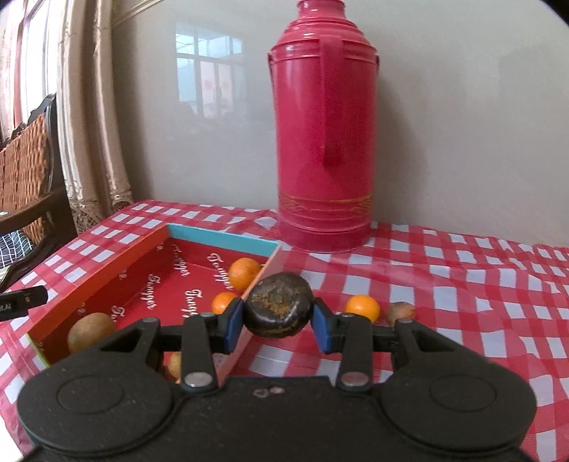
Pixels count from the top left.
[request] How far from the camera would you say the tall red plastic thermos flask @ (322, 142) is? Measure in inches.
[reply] 10.8
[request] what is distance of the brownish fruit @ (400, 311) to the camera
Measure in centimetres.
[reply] 22.6
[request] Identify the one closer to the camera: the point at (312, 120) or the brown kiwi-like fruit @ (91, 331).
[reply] brown kiwi-like fruit @ (91, 331)
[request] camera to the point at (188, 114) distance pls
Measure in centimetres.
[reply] 52.2
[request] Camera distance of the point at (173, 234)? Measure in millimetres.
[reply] 343
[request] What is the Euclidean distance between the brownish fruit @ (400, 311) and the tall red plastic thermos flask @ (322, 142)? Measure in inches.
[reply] 7.7
